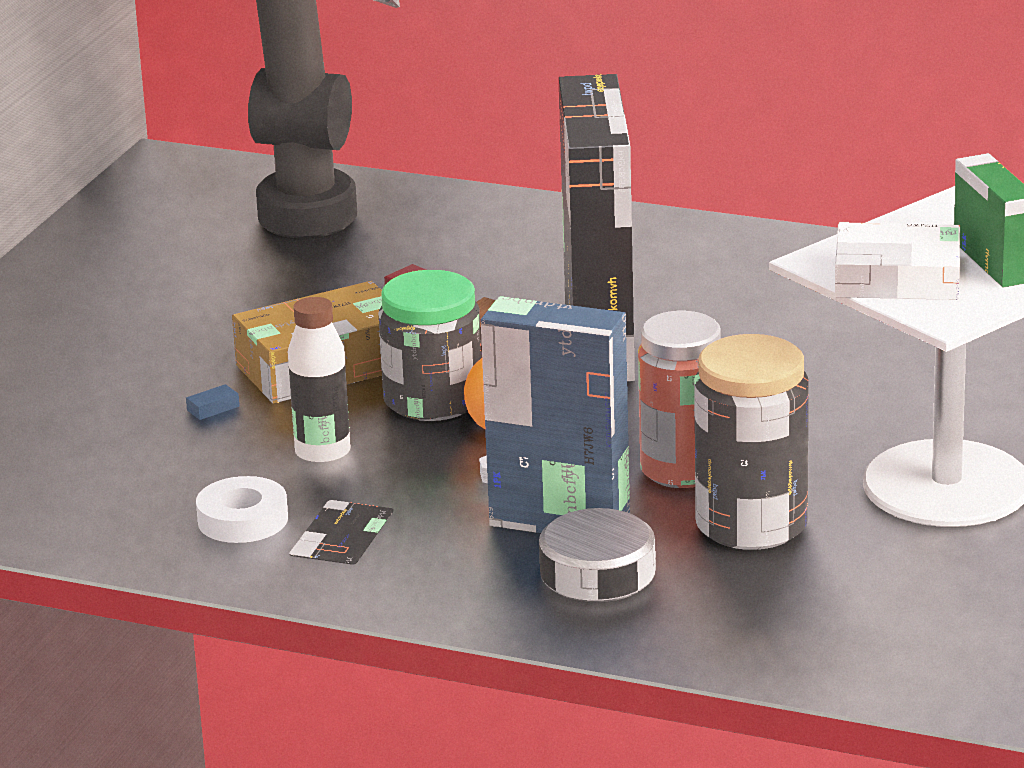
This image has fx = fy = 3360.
Guess how far the box at pixel x=990, y=217 is from the lens. [feet] A rough figure will do.
8

How far from the camera would you say point x=250, y=501 is? [feet] A rough figure will do.
8

Work out how far point x=510, y=463 is from the camera's viewpoint. [feet] A rough figure will do.
8

I'd like the distance from the camera to the card at pixel x=341, y=532. [feet] A rough figure will do.
8

Find the distance between the jar at pixel x=670, y=393 and the camera. [feet] A rough figure will do.
8

